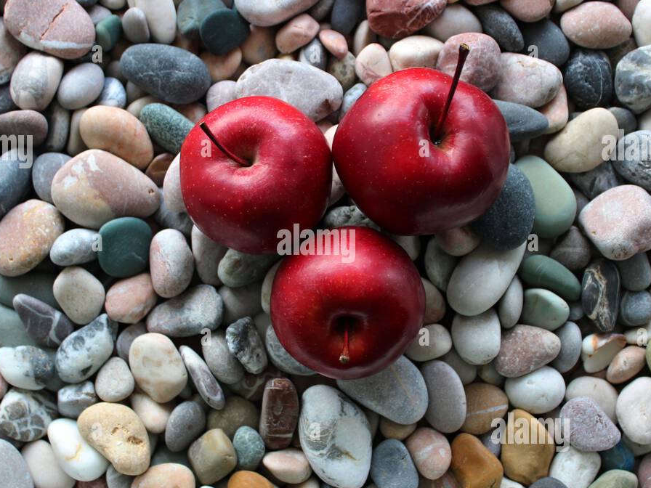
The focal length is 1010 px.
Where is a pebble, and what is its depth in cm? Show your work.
Pixel: (335, 438)
Opposite edges: (315, 385), (354, 487)
Span in the image = sqrt((354 - 315)**2 + (487 - 385)**2) = 109 px
Physical span ~ 4.8 cm
Depth = focal length * physical span / span in the image = 1010 * 4.8 / 109 = 44.5 cm
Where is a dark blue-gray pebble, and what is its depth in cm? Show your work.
Pixel: (166, 72)
Opposite edges: (121, 57), (209, 86)
Span in the image = sqrt((209 - 121)**2 + (86 - 57)**2) = 93 px
Physical span ~ 4.2 cm
Depth = focal length * physical span / span in the image = 1010 * 4.2 / 93 = 45.6 cm
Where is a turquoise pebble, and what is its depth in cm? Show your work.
Pixel: (548, 197)
Opposite edges: (534, 156), (561, 234)
Span in the image = sqrt((561 - 534)**2 + (234 - 156)**2) = 83 px
Physical span ~ 3.7 cm
Depth = focal length * physical span / span in the image = 1010 * 3.7 / 83 = 45.0 cm
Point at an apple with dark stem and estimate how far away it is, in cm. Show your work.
Pixel: (423, 151)
Opposite edges: (338, 171), (506, 130)
Span in the image = sqrt((506 - 338)**2 + (171 - 130)**2) = 173 px
Physical span ~ 6.9 cm
Depth = focal length * physical span / span in the image = 1010 * 6.9 / 173 = 40.3 cm
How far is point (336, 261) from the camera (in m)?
0.406
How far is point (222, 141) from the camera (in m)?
0.407
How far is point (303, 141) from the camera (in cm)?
40.7
